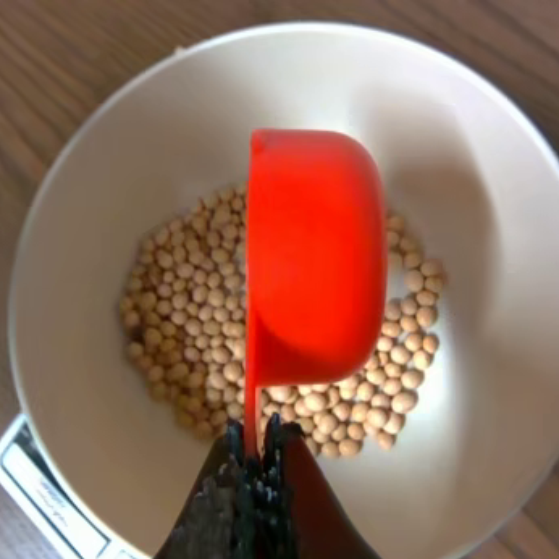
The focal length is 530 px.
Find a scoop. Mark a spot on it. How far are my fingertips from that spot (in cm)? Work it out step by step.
Where the fingertips would meet: at (242, 480), depth ~ 9.5 cm
Scoop: at (315, 212), depth ~ 9.6 cm
Ahead = object depth - fingertip depth = 9.6 - 9.5 = 0.1 cm
Right of the fingertips ~ 1.3 cm
Down from the fingertips ~ -4.9 cm
Total distance = sqrt(ahead**2 + right**2 + down**2) = sqrt(0.1**2 + 1.3**2 + (-4.9)**2) = 5.1 cm
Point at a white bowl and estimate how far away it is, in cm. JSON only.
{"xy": [340, 78], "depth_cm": 17.3}
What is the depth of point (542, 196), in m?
0.141
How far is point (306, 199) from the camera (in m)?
0.097
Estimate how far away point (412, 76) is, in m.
0.158
